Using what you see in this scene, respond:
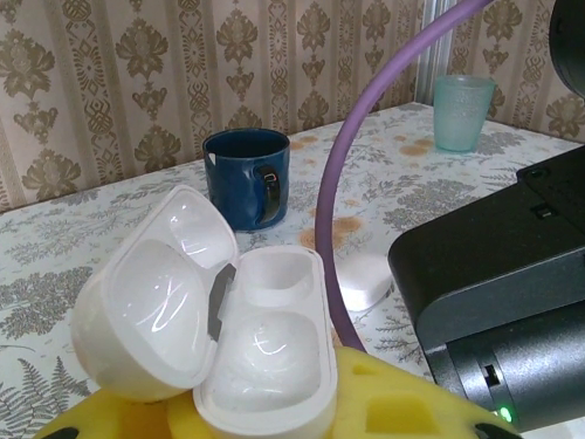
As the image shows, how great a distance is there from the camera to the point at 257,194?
44.6 centimetres

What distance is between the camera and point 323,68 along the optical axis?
755mm

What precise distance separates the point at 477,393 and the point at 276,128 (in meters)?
0.647

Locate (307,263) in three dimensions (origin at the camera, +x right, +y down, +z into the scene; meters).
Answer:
(0.003, 0.010, 0.103)

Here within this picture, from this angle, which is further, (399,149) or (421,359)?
(399,149)

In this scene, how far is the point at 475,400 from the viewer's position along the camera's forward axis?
13.2 cm

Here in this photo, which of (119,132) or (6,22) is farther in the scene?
(119,132)

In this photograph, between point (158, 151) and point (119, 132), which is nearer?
point (119, 132)

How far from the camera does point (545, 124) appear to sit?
77.9 cm

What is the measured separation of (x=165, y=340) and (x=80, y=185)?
576 mm

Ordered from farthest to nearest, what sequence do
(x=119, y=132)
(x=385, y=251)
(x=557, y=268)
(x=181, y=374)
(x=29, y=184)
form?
(x=119, y=132), (x=29, y=184), (x=385, y=251), (x=557, y=268), (x=181, y=374)

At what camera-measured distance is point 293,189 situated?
565 mm

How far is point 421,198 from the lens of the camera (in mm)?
544

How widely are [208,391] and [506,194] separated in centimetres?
12.0

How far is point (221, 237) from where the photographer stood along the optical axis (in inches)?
4.10

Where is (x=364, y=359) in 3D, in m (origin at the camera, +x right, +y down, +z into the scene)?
(0.013, 0.025, 0.081)

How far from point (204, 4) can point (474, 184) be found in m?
0.418

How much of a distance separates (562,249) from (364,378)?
7.6 cm

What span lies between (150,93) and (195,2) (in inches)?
5.18

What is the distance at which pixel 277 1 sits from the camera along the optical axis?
25.73 inches

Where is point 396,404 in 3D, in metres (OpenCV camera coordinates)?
(0.016, 0.028, 0.071)

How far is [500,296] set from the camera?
0.126 meters

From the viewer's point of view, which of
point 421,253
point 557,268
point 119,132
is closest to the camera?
point 557,268
